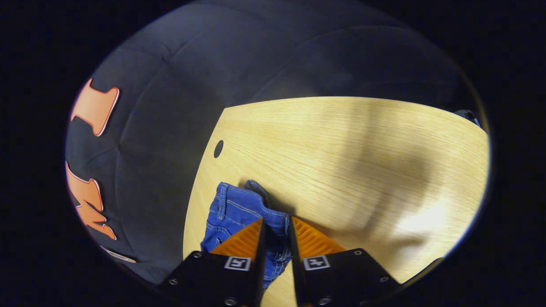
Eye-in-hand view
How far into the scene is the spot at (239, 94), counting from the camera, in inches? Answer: 18 inches
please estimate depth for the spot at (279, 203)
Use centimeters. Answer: 15 centimeters
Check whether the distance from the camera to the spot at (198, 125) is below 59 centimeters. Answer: yes
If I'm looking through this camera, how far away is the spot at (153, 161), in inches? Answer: 13 inches
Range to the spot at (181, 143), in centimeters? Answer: 39 centimeters
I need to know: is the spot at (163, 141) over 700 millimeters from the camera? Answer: no
